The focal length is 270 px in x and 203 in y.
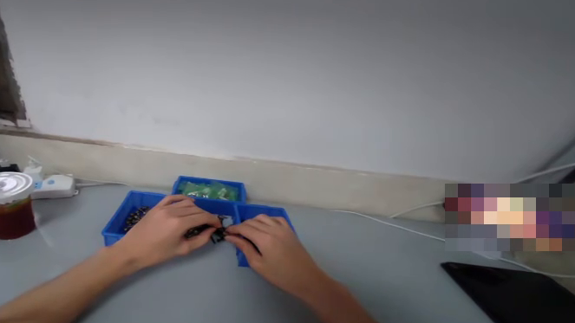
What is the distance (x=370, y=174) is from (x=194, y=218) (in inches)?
16.68

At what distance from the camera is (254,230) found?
37.1cm

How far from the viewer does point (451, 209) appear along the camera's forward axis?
668 millimetres

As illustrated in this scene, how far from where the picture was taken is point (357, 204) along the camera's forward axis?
27.56 inches

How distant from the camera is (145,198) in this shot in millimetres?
475

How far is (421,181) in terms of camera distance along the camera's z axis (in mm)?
698

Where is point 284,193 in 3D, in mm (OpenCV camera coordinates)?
(-14, 95, 636)

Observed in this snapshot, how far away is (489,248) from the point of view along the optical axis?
664mm

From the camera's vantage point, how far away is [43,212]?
1.359 ft

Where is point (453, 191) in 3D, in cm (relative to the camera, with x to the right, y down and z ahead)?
(29.1, 7.9, 67.2)

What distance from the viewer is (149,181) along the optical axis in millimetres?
570

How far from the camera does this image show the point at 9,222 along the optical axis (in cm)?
30.9

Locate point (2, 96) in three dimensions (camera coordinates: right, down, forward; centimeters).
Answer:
(-55.9, -17.8, 39.9)
